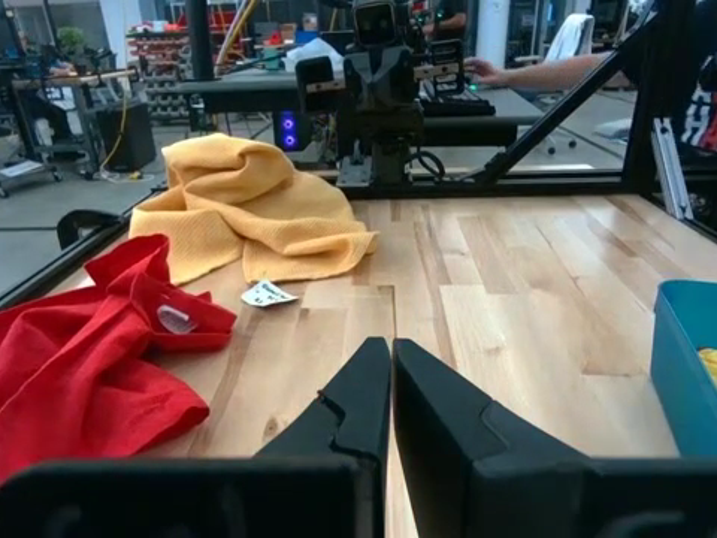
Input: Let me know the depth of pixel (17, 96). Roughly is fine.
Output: 3.62 meters or so.
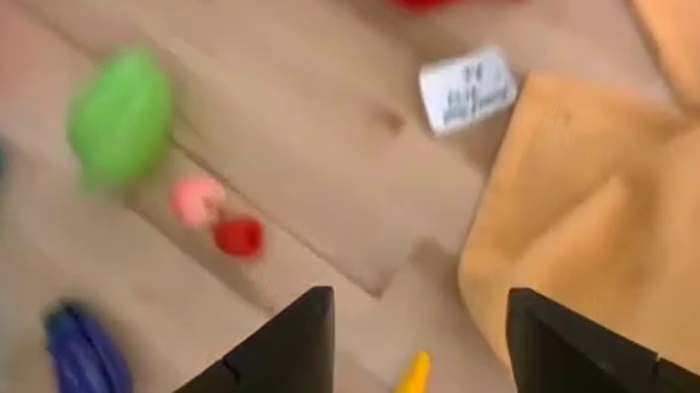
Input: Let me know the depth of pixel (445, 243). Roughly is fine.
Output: 0.30 meters or so.
